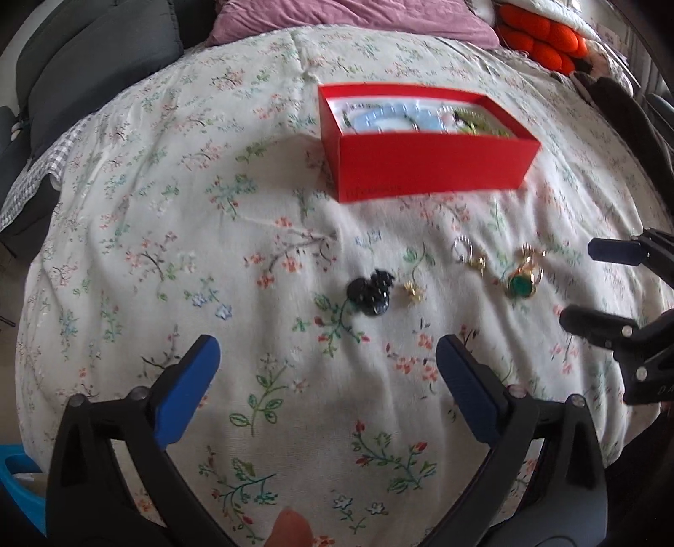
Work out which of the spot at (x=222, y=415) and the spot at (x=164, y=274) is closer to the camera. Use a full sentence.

Between the spot at (x=222, y=415) and the spot at (x=164, y=274), the one more in the foreground is the spot at (x=222, y=415).

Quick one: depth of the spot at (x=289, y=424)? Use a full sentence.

Measured from the camera, the spot at (x=289, y=424) is 0.109 meters away.

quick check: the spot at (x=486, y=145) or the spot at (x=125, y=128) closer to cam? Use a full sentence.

Of the spot at (x=486, y=145) and the spot at (x=125, y=128), the shallower in depth is the spot at (x=486, y=145).

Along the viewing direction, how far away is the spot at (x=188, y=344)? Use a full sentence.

From the lens, the spot at (x=188, y=344) is about 0.131 meters away.

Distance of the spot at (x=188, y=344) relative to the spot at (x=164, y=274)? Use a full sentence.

The actual distance between the spot at (x=164, y=274) and the spot at (x=188, y=344) is close to 0.056 meters.

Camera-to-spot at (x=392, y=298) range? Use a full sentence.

The estimated depth of the spot at (x=392, y=298) from the camera is 0.147 meters.

